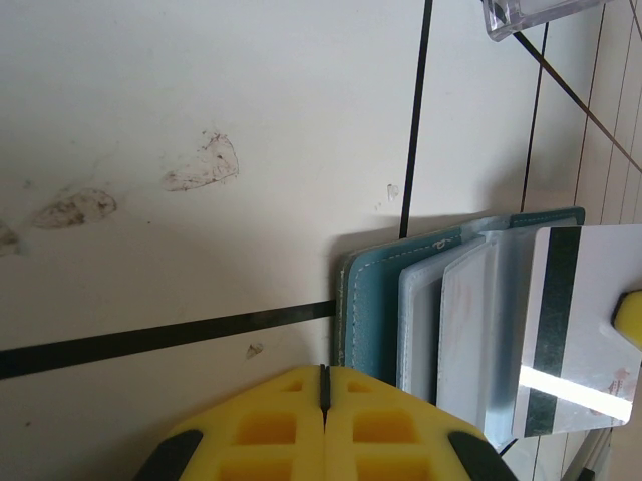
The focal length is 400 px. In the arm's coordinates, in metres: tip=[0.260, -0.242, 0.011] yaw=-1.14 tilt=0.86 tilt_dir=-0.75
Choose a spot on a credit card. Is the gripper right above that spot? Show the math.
Credit card: at (577, 331)
Spot straight below the gripper: (313, 381)
Error right in the image ≈ 0.108 m
Error up in the image ≈ -0.010 m, ignoring height (the point only appears above the landing spot because of the viewpoint)
Image right, in the arm's axes = (cos(yaw), sin(yaw)) = (cos(-1.14), sin(-1.14)) = (0.418, -0.909)
Image up, in the arm's axes = (-sin(yaw), cos(yaw)) = (0.909, 0.418)
Move = error right * image right + error up * image up = 0.108 * (0.418, -0.909) + (-0.010) * (0.909, 0.418) = (0.036, -0.102) m
New position = tip + move = (0.260, -0.242) + (0.036, -0.102) = (0.296, -0.344) m
Distance to move = sqrt(0.036^2 + (-0.102)^2) = 0.108 m
Lined up (within 0.02 m)? 0.108 >= 0.02, so no
